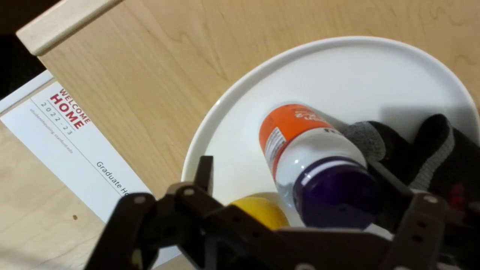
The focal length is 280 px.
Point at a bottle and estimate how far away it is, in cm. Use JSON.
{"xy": [327, 186], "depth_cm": 13.2}
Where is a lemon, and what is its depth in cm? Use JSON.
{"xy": [259, 207], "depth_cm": 21.4}
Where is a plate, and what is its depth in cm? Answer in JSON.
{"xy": [365, 78], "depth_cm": 21.7}
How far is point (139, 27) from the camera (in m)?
0.20
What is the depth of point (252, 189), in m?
0.25
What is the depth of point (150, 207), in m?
0.10
